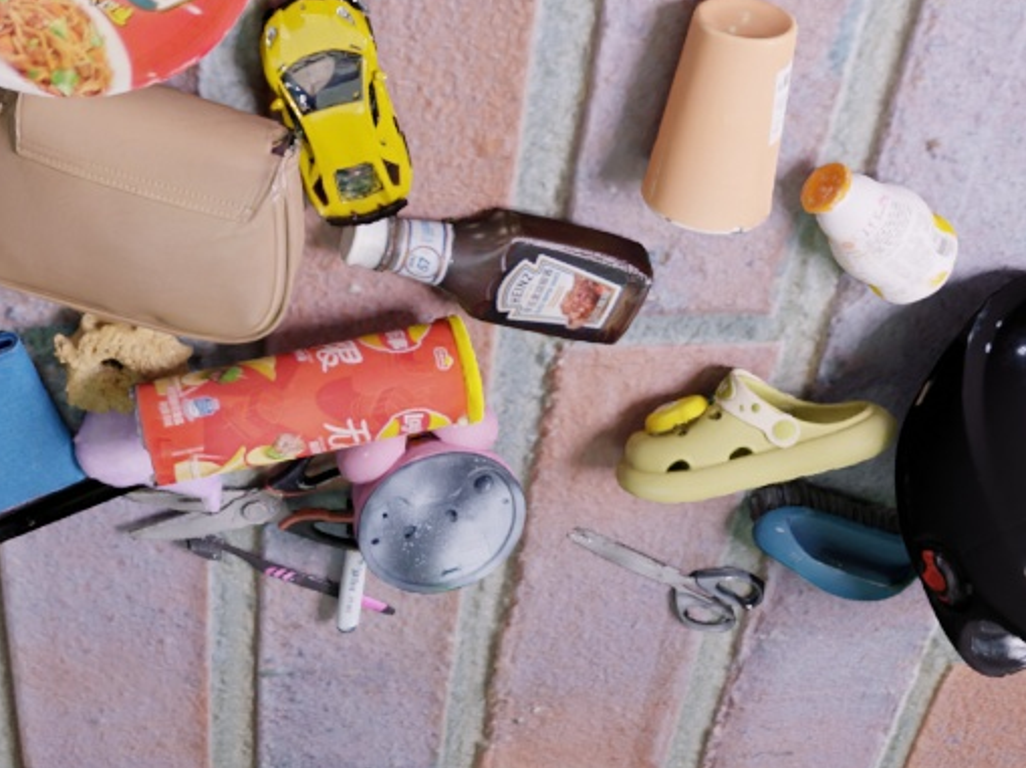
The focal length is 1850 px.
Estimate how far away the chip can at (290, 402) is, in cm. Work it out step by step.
Edges: (142, 438), (478, 366)
True span parallel to the image plane ≈ 21.9 cm
Span in pixels = √((478 − 142)² + (438 − 366)²) = 344 px
Distance from the camera = focal length × true span / span in pixels = 1850 × 21.9 / 344 = 117.8 cm
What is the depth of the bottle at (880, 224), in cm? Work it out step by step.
Edges: (806, 178), (948, 280)
True span parallel to the image plane ≈ 10.9 cm
Span in pixels = √((948 − 806)² + (280 − 178)²) = 175 px
Distance from the camera = focal length × true span / span in pixels = 1850 × 10.9 / 175 = 115.2 cm
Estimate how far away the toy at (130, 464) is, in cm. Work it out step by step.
Edges: (74, 443), (223, 483)
True span parallel to the image plane ≈ 10.5 cm
Span in pixels = √((223 − 74)² + (483 − 443)²) = 154 px
Distance from the camera = focal length × true span / span in pixels = 1850 × 10.5 / 154 = 126.1 cm
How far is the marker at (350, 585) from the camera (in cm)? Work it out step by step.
Edges: (356, 549), (345, 632)
True span parallel to the image plane ≈ 6.2 cm
Span in pixels = √((356 − 345)² + (632 − 549)²) = 84 px
Distance from the camera = focal length × true span / span in pixels = 1850 × 6.2 / 84 = 136.5 cm
